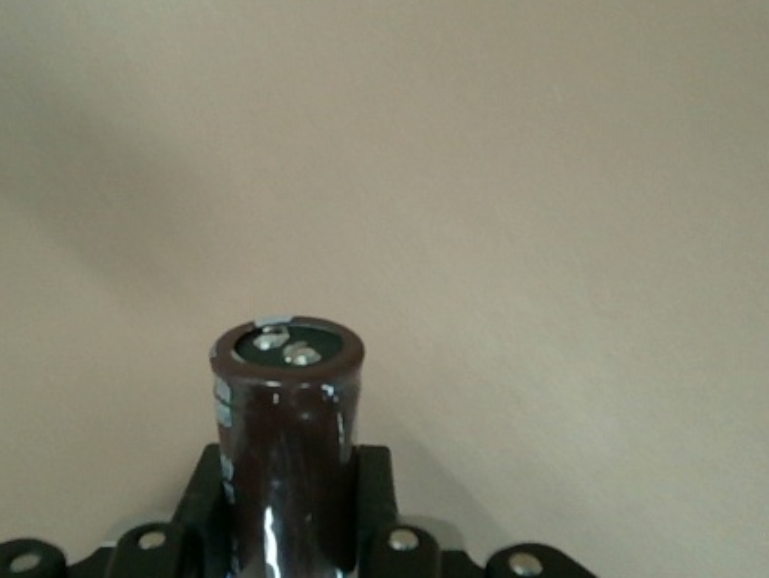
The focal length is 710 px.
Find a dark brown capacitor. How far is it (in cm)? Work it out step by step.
Position in the image: (287, 372)
Endpoints: (225, 482), (354, 482)
Span in pixels = 354 - 225 = 129 px
Physical span ~ 2.5 cm
Distance = focal length * physical span / span in pixels = 710 * 2.5 / 129 = 13.8 cm
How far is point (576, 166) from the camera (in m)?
0.306
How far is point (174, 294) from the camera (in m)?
0.295
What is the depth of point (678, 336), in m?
0.320
